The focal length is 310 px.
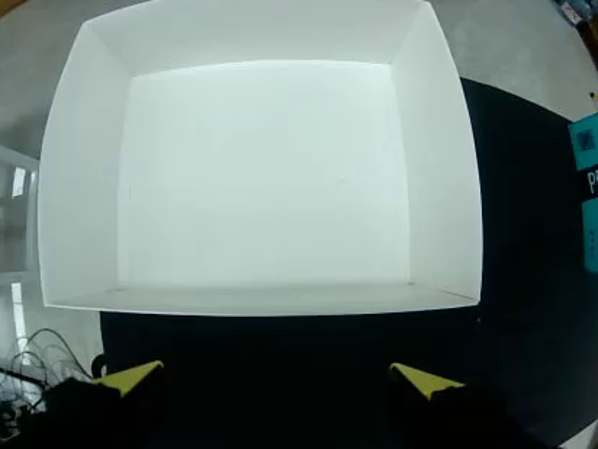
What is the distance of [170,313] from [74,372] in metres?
1.394

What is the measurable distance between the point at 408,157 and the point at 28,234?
5.176ft

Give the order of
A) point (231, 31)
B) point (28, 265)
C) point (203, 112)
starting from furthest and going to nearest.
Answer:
point (28, 265), point (203, 112), point (231, 31)

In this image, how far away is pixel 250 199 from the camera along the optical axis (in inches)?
13.88

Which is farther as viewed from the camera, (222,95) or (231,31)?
(222,95)

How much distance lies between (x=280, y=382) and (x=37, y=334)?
1.481 meters

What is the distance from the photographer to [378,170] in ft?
1.203

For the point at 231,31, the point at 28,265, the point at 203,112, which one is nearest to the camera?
the point at 231,31

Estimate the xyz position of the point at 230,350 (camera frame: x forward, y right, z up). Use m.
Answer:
(0.337, -0.081, -0.150)

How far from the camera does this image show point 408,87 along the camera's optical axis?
1.118 ft

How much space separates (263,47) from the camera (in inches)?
13.82

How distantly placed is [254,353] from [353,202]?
0.215 meters

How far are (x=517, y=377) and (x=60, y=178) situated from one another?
672mm

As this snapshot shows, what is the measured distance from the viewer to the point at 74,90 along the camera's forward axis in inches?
9.43

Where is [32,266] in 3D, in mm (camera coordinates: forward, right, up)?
(1015, -1235, -153)

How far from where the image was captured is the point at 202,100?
361mm

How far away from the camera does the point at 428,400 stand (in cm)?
6.9

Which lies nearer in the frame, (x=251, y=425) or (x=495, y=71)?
(x=251, y=425)

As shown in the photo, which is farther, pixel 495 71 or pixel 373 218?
pixel 495 71

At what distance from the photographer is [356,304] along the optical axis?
0.233 meters

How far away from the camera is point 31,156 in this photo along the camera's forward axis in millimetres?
1174

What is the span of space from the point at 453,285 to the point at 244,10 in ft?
1.194

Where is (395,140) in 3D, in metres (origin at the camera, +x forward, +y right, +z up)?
(0.372, 0.125, 0.110)
